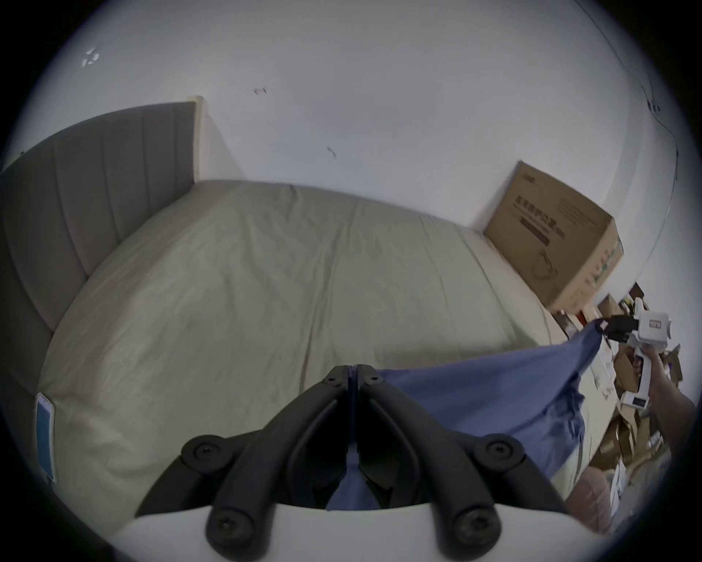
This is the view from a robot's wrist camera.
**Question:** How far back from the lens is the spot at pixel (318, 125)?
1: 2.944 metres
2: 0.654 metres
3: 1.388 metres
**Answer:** 2: 0.654 metres

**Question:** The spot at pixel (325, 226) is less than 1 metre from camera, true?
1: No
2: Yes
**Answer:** 2: Yes

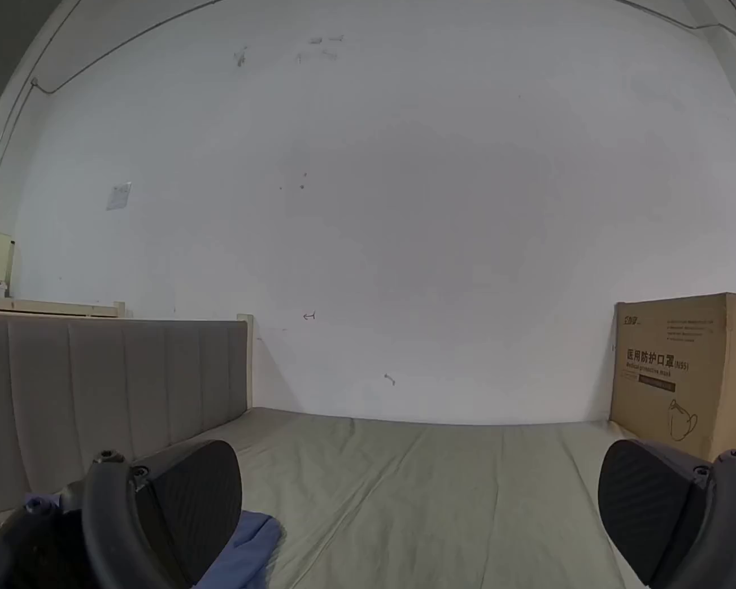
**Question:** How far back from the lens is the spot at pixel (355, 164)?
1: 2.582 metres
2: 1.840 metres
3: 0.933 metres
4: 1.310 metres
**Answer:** 4: 1.310 metres

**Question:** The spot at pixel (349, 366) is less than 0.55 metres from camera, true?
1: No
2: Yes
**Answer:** 1: No

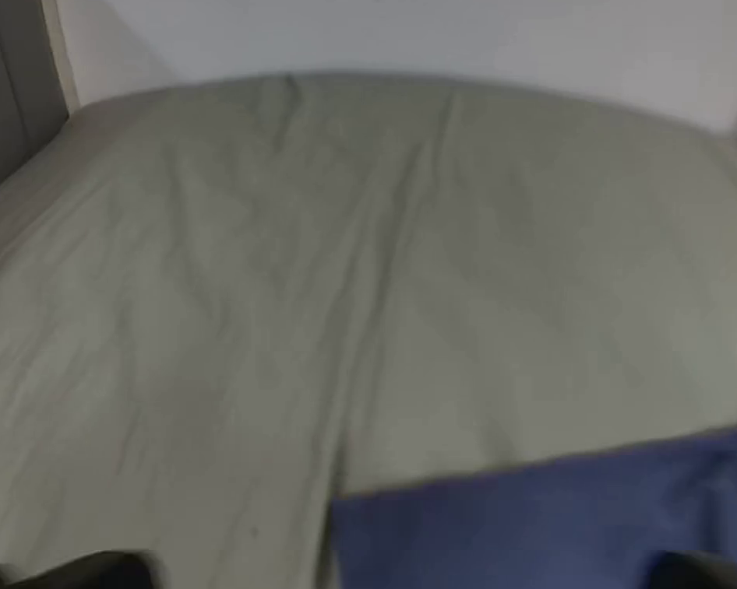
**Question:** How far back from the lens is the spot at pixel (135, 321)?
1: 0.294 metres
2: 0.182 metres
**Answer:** 1: 0.294 metres

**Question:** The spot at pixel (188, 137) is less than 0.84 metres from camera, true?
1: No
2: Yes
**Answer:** 2: Yes

